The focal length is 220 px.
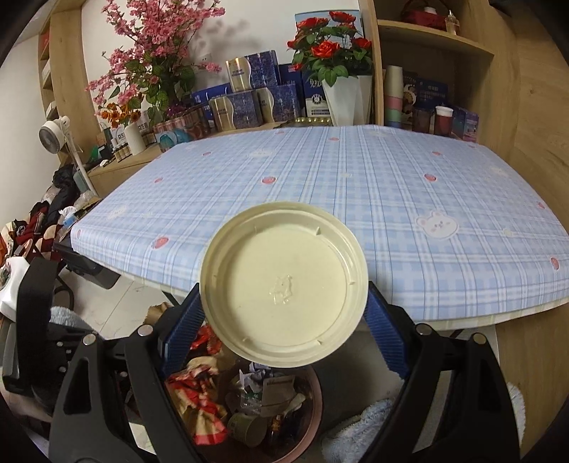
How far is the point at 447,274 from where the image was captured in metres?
0.18

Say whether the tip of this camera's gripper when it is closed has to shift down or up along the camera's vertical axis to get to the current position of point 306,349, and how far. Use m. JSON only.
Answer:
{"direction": "down", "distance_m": 0.020}

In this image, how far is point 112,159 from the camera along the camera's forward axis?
3.939 feet

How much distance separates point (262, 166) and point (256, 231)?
0.34 m

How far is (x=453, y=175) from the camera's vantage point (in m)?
0.33

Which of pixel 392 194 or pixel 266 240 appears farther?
pixel 392 194

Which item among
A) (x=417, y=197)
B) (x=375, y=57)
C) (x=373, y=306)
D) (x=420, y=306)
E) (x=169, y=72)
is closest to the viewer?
(x=373, y=306)

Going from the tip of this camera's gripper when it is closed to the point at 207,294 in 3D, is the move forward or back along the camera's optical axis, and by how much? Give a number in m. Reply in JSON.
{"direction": "back", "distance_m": 0.022}

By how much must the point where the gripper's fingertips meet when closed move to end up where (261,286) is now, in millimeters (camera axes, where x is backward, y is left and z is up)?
(16, 14, 6)

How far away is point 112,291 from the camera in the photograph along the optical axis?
33.60 inches

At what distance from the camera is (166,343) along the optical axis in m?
0.06

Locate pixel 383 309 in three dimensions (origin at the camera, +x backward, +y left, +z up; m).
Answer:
(-0.084, -0.043, -0.035)

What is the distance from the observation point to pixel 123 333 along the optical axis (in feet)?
2.18

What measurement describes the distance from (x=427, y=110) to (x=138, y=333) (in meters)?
0.86

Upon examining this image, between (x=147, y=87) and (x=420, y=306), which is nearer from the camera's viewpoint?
(x=420, y=306)

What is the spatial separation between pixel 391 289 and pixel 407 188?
0.643ft

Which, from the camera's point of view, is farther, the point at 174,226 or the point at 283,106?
the point at 283,106

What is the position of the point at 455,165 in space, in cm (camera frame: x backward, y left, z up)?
(-36.2, -37.6, 13.8)

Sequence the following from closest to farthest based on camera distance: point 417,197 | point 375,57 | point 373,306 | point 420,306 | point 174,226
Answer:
point 373,306, point 420,306, point 417,197, point 174,226, point 375,57

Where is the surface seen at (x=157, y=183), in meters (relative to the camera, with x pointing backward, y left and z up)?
(-0.481, 0.324, 0.113)

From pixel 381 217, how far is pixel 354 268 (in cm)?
18.0

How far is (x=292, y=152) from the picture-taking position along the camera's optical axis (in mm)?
473

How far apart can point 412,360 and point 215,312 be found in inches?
3.68

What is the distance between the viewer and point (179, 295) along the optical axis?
9.97 inches

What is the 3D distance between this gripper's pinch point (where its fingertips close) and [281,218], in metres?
0.04

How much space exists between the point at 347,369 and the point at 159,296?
79.5cm

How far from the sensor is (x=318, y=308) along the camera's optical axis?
0.339 ft
